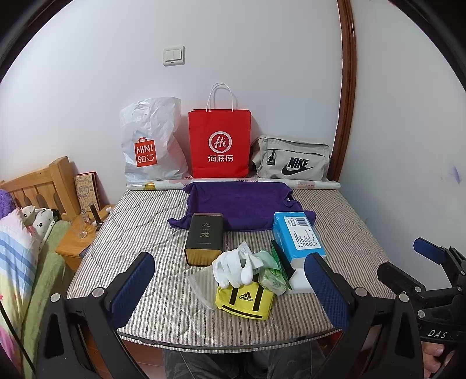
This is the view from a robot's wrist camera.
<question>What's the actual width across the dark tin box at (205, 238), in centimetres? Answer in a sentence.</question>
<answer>The dark tin box at (205, 238) is roughly 8 cm across.</answer>
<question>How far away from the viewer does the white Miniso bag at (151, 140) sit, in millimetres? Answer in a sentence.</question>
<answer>The white Miniso bag at (151, 140) appears at a camera distance of 551 mm.</answer>
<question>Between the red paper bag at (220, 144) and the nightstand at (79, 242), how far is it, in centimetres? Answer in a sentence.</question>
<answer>The distance from the nightstand at (79, 242) to the red paper bag at (220, 144) is 77 cm.</answer>
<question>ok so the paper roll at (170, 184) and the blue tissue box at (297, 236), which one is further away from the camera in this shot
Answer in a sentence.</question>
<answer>Checking the paper roll at (170, 184) against the blue tissue box at (297, 236), the farther from the camera turns out to be the paper roll.</answer>
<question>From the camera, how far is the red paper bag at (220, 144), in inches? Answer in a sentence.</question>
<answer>The estimated depth of the red paper bag at (220, 144) from the camera is 25 in.</answer>
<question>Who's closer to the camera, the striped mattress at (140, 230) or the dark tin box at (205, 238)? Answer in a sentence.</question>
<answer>Looking at the striped mattress at (140, 230) and the dark tin box at (205, 238), the camera sits closer to the dark tin box.</answer>
